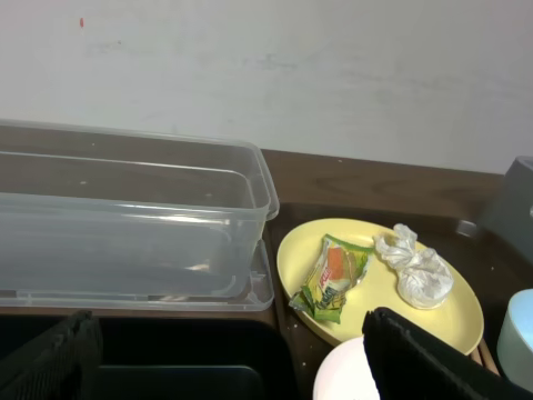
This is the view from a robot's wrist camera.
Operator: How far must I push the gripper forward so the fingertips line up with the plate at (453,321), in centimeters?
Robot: 16.8
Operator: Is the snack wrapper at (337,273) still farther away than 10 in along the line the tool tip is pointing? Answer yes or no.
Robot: no
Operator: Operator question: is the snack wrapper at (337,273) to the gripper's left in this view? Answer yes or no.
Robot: no
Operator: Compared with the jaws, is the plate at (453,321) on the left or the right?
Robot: right
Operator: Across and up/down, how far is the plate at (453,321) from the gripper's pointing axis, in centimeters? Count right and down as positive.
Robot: (19.8, 16.4)
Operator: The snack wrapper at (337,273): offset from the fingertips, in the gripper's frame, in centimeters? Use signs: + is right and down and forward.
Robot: (10.4, 14.6, 21.3)
